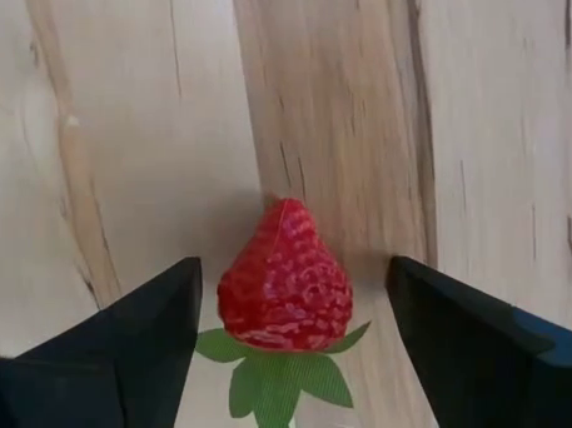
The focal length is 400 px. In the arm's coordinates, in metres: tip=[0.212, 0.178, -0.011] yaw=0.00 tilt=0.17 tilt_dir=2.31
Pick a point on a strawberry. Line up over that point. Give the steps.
Strawberry: pixel (284, 282)
Going straight down, the gripper lands at: (296, 274)
Gap right in the picture ≈ -0.002 m
Gap up in the picture ≈ 0.007 m
Picture right, in the arm's axes = (cos(yaw), sin(yaw)) = (cos(0.00), sin(0.00)) = (1.000, 0.000)
Picture up, in the arm's axes = (-sin(yaw), cos(yaw)) = (0.000, 1.000)
Move = gap right × picture right + gap up × picture up = -0.002 × (1.000, 0.000) + 0.007 × (0.000, 1.000) = (-0.002, 0.007) m
Goal = tip + move = (0.212, 0.178) + (-0.002, 0.007) = (0.210, 0.185) m
Length of the move = √((-0.002)² + 0.007²) = 0.007 m
Lined up already (within 0.02 m)? 0.007 < 0.02, so yes
